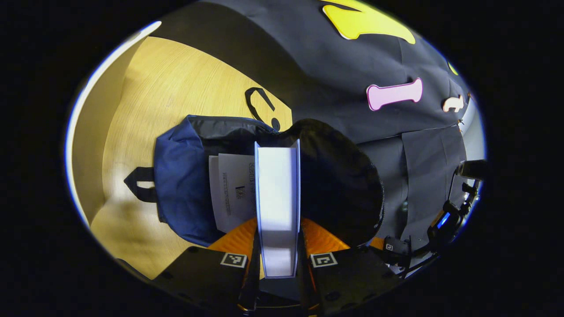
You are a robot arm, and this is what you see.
Okay, how far behind the surface at (297, 219) does the surface at (161, 139) sit? A rough figure will do. Reply in plain English.
Answer:
With the surface at (297, 219) set to zero depth, the surface at (161, 139) sits at 6 cm.
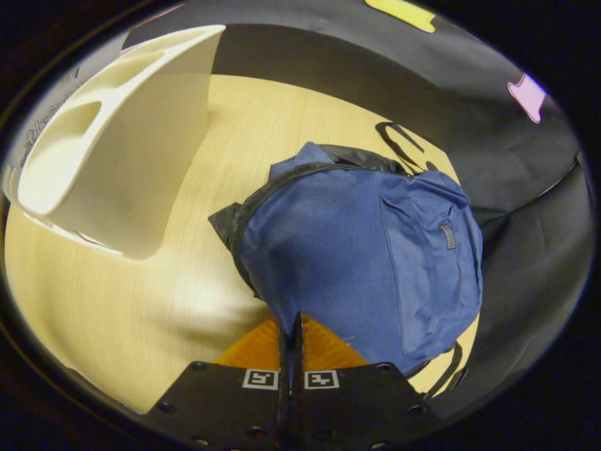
Okay, how far behind the surface at (151, 158) does the surface at (389, 287) sit? A rough figure will do. Reply in plain English.
Answer:
With the surface at (151, 158) set to zero depth, the surface at (389, 287) sits at 8 cm.
